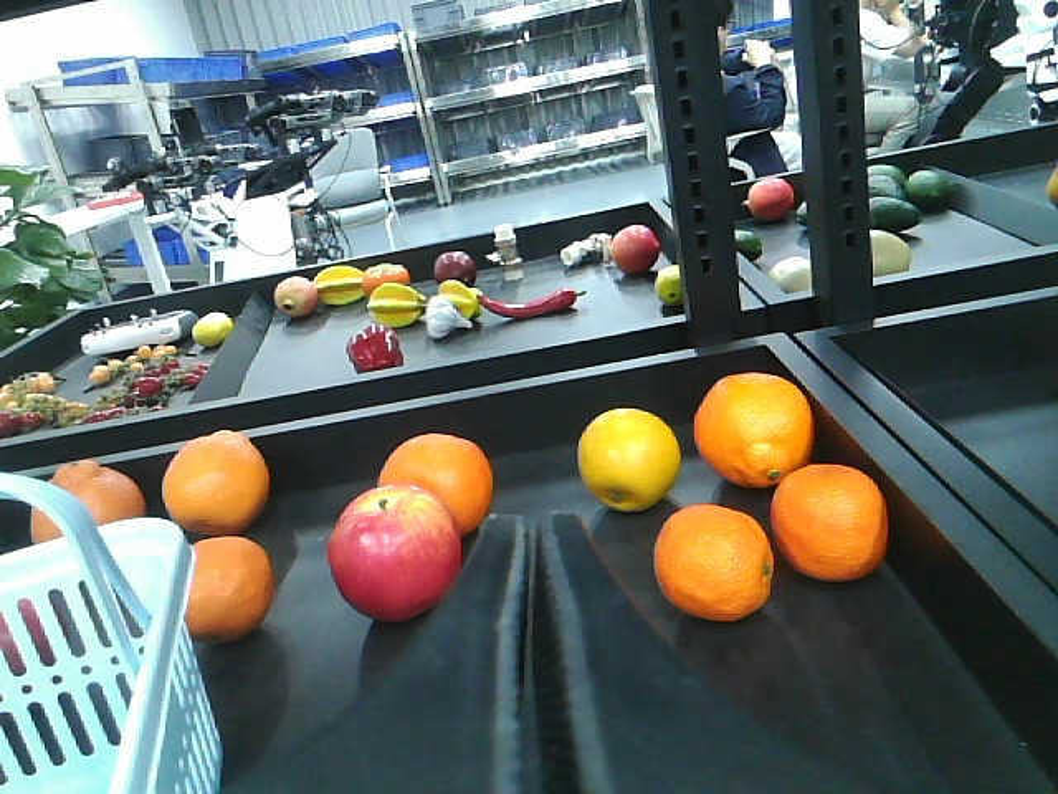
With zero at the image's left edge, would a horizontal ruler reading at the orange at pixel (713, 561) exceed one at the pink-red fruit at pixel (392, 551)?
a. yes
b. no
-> a. yes
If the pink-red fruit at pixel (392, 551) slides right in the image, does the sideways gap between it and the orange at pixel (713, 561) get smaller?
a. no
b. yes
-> b. yes
